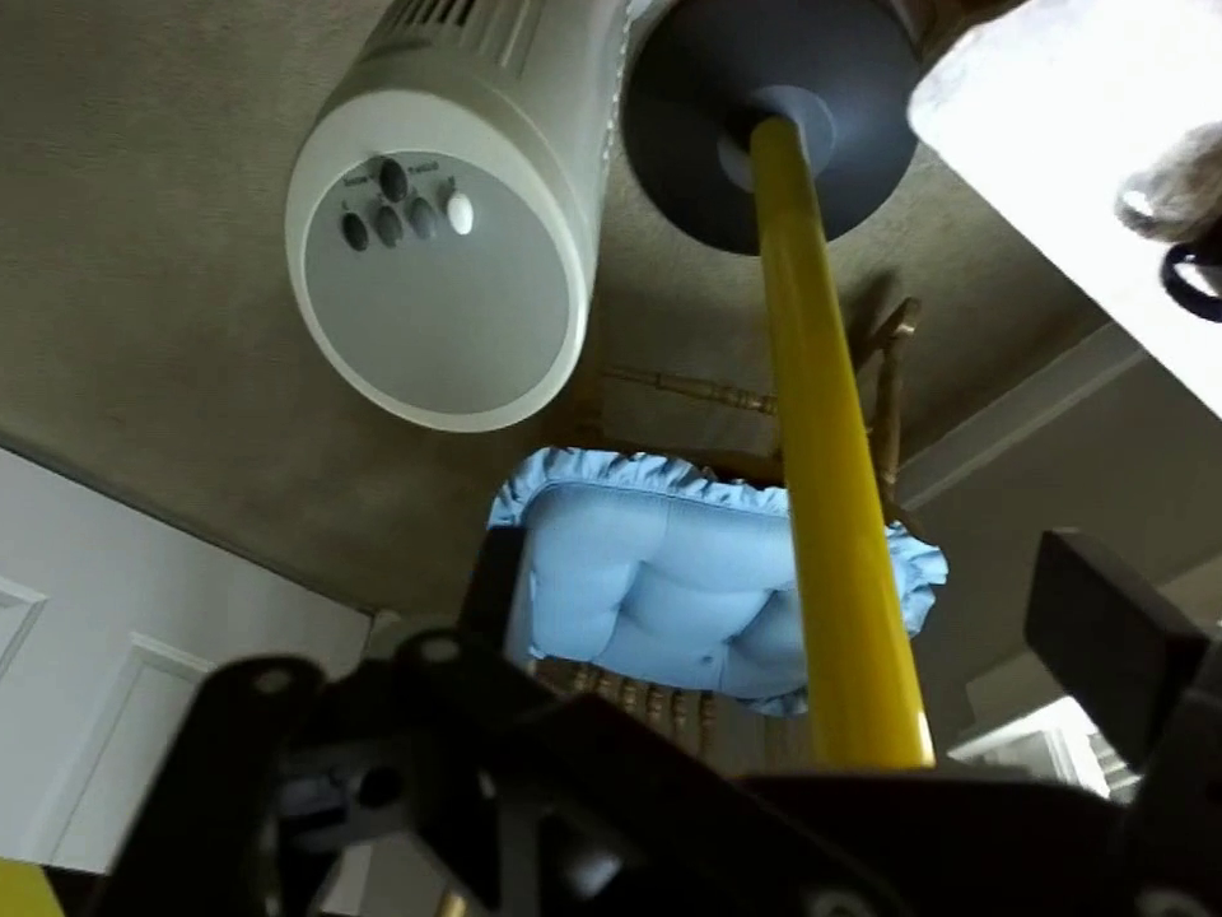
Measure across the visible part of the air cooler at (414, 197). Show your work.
True size ≈ 14.4 cm
Edge pixels: (291, 180), (599, 224)
Size in pixels = √((599 − 291)² + (224 − 180)²) = 311 px
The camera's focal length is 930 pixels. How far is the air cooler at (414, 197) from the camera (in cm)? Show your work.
Distance from the camera = focal length × true size ÷ size in pixels = 930 × 14.4 ÷ 311 = 43.1 cm
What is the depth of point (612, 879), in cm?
8.4
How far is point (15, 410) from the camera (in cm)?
152.4
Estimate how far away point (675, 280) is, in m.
1.28
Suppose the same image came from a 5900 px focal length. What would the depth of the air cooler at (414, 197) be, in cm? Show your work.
Distance from the camera = focal length × true size ÷ size in pixels = 5900 × 14.4 ÷ 311 = 273.2 cm
